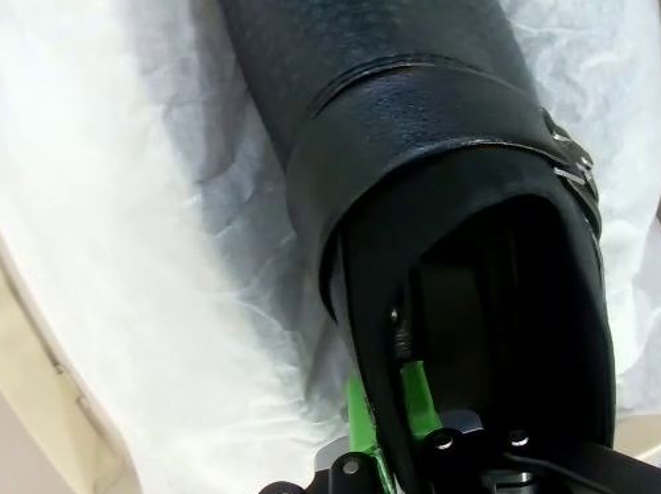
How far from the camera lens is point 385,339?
0.313 feet

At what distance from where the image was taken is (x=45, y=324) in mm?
276

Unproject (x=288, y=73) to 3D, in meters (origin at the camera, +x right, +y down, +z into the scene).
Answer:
(-0.010, -0.043, 0.113)

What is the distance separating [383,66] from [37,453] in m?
0.395

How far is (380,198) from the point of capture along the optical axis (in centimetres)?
9.1

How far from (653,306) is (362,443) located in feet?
0.571

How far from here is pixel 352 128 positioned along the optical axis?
9.7cm

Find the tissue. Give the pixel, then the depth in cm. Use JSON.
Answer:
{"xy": [85, 150], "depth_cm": 14.6}

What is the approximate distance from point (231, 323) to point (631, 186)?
15.9 centimetres

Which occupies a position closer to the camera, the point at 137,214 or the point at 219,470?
the point at 137,214

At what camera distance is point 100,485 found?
29.9 cm

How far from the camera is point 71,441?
0.939ft

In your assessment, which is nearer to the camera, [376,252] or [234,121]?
[376,252]

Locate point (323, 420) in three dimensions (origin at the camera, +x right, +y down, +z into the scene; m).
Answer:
(-0.002, 0.062, 0.163)

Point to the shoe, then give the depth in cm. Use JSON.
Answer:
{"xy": [413, 108], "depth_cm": 9.2}

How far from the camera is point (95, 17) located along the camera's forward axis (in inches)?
4.57

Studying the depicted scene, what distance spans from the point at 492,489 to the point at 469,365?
0.154 feet

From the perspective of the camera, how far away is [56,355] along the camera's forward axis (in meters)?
0.282

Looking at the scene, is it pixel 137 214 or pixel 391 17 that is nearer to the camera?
pixel 391 17
